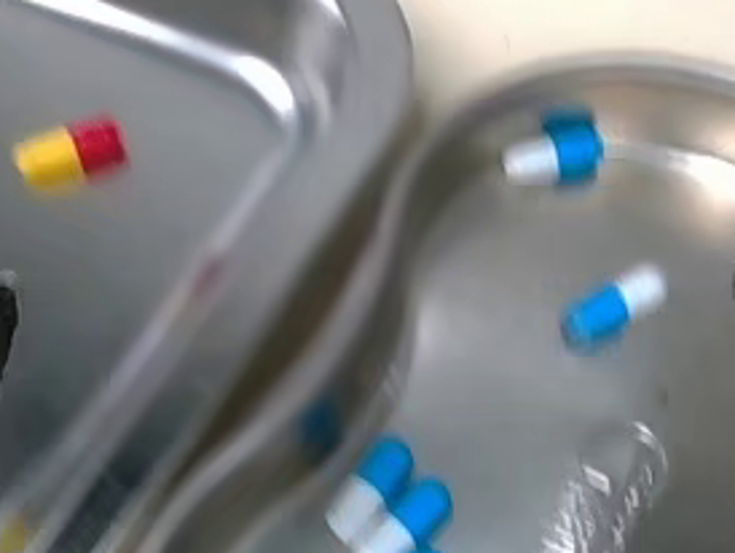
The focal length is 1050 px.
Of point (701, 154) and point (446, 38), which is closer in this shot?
point (701, 154)

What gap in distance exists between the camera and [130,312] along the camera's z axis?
0.203m

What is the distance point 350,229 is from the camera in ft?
0.631

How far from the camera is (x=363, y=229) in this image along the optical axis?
0.193 metres

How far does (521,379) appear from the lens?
19.2 centimetres

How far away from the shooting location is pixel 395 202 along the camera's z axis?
19.4 cm

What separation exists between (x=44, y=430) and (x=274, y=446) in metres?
0.047

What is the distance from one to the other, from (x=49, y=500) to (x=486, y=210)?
97 mm

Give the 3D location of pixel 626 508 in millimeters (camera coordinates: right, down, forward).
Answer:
(43, 38, 180)

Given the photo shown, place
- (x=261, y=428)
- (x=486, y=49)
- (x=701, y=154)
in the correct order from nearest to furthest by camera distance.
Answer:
(x=261, y=428), (x=701, y=154), (x=486, y=49)

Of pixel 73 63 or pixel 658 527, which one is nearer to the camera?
pixel 658 527

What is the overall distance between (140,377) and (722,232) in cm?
11.4

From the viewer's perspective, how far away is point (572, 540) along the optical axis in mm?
177

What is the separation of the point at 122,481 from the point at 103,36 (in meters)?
0.127

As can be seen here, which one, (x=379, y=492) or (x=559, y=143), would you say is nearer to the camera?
(x=379, y=492)

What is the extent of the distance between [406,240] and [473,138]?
28mm

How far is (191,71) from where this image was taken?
0.240 meters

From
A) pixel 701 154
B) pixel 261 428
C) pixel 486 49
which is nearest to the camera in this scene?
pixel 261 428

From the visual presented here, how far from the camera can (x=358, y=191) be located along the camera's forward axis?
194 millimetres

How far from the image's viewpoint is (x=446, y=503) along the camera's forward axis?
0.583 ft

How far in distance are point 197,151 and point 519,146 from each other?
0.069 metres

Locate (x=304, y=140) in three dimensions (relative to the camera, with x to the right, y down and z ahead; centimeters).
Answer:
(-1.4, -2.8, 21.8)

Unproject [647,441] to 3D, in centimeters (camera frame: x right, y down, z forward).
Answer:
(4.8, 2.8, 18.7)
